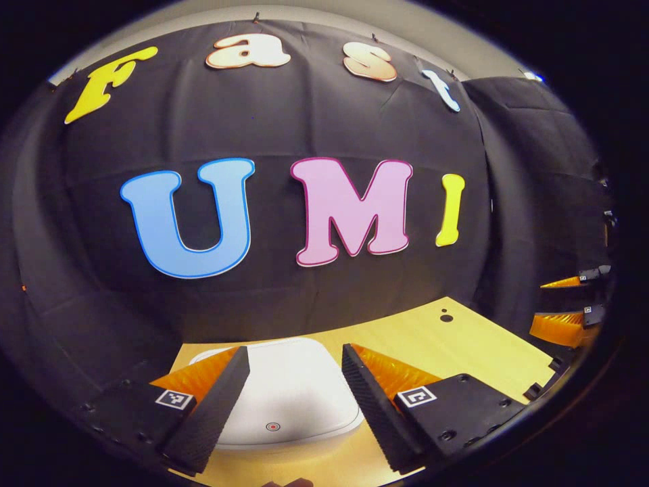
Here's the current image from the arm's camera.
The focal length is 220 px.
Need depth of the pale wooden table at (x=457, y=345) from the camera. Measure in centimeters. 58.0
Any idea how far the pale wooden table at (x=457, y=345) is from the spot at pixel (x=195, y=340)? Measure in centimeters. 90.1
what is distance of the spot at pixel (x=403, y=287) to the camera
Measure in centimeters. 74.7
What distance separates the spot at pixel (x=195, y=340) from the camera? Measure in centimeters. 55.1
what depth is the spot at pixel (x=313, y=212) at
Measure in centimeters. 53.2
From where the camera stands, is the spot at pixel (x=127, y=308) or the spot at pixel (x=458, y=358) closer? spot at pixel (x=127, y=308)
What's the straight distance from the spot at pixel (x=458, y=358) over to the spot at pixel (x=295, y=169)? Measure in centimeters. 80.8
